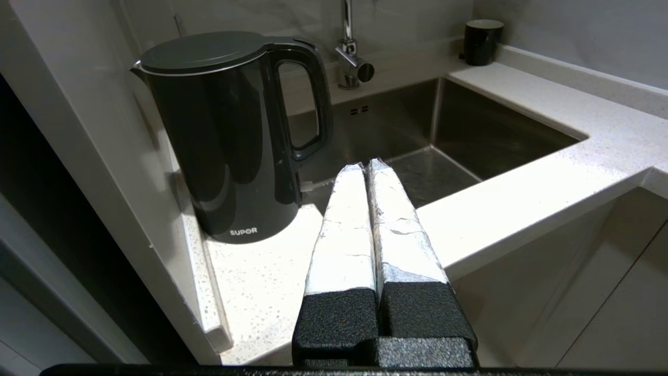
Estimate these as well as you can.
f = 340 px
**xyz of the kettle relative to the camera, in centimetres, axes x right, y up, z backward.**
-11.4, 10.9, -29.8

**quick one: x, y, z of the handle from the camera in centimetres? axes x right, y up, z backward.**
-4.6, 14.7, -34.3

